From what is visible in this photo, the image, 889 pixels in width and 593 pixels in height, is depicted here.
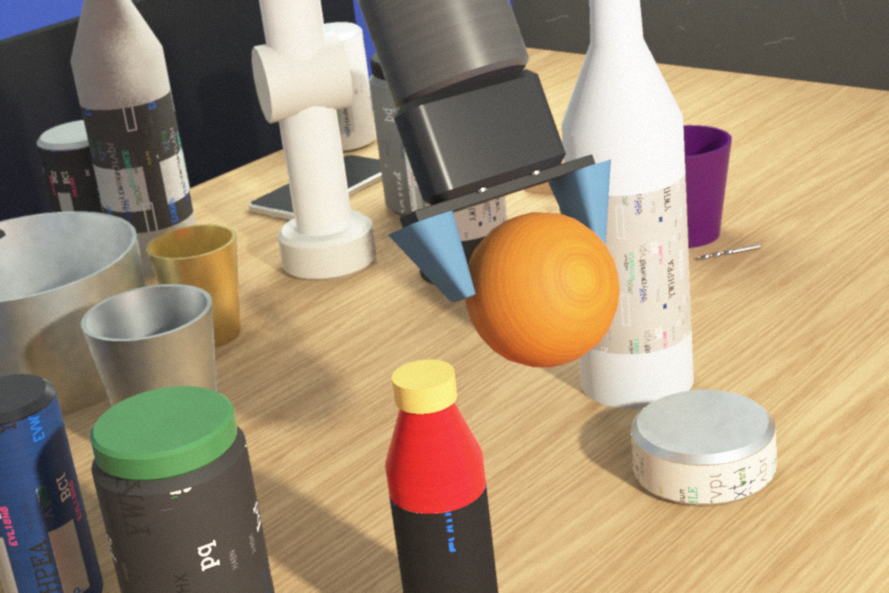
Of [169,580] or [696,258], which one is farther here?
[696,258]

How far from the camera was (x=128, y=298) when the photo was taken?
0.96 m

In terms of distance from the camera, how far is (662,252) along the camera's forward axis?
0.91 meters

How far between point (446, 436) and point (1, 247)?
1.897ft

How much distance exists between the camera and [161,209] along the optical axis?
123.4 centimetres

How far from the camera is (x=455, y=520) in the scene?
0.70 m

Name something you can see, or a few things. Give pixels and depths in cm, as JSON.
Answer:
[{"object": "jar", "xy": [179, 495], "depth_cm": 69.3}, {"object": "can", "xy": [704, 447], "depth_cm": 83.5}]

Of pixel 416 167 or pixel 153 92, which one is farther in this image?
pixel 153 92

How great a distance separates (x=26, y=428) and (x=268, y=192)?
0.68 m

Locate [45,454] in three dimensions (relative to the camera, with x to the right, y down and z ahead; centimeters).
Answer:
(-21.1, 8.3, 76.8)

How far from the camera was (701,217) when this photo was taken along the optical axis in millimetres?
1169

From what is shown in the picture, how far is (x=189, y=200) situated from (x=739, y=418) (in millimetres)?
585

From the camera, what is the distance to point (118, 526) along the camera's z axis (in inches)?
27.90

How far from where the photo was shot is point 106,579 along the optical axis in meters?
0.84

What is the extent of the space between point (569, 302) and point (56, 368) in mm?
466

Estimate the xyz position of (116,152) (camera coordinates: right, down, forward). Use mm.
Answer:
(-273, -120, 1208)

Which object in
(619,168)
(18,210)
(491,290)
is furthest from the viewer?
(18,210)

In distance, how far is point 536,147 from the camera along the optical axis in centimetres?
73.4
